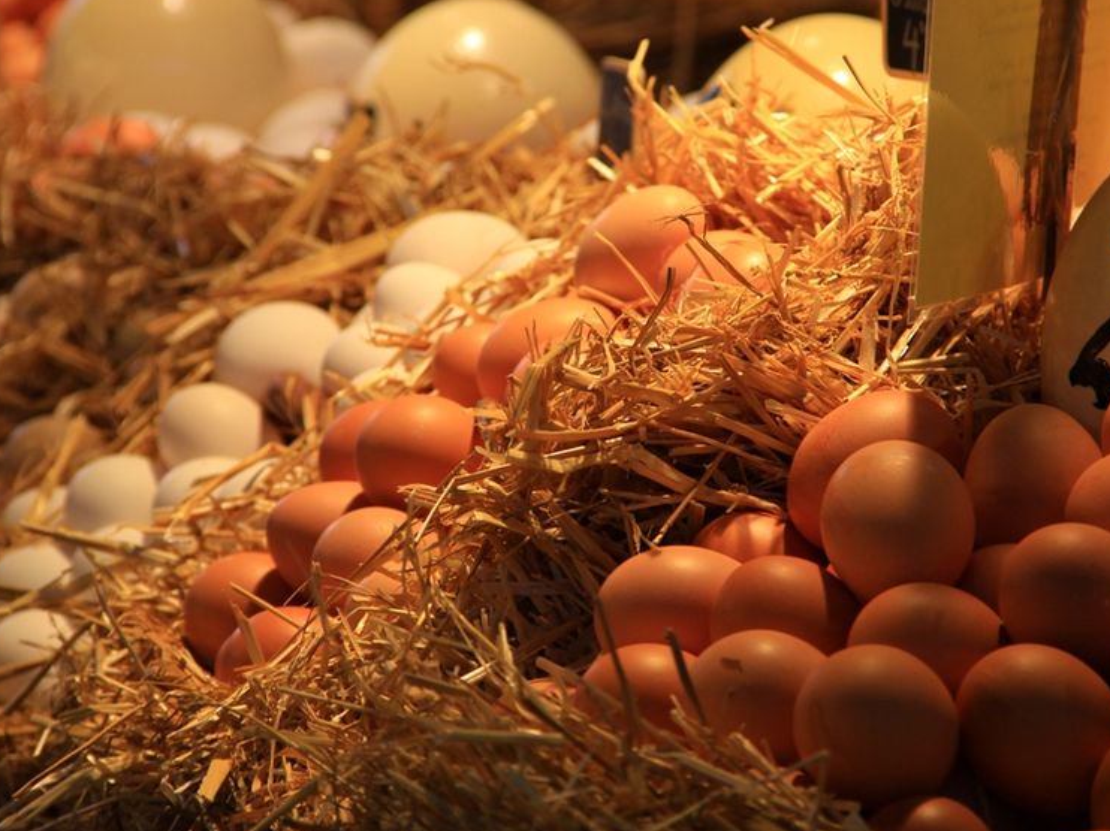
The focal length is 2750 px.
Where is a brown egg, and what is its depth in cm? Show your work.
Pixel: (857, 435)
Endpoints: (787, 489), (937, 402)
Span in pixels = √((937 − 787)² + (489 − 402)²) = 173 px
Actual span ≈ 5.2 cm
Depth = focal length × actual span / span in pixels = 2750 × 5.2 / 173 = 82.7 cm
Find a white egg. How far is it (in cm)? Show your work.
Pixel: (455, 241)
Endpoints: (388, 248), (524, 236)
Span in pixels = √((524 − 388)² + (248 − 236)²) = 137 px
Actual span ≈ 5.5 cm
Depth = focal length × actual span / span in pixels = 2750 × 5.5 / 137 = 110.4 cm
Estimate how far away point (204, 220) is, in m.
1.23
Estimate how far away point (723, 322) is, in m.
0.87
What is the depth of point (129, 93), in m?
1.46
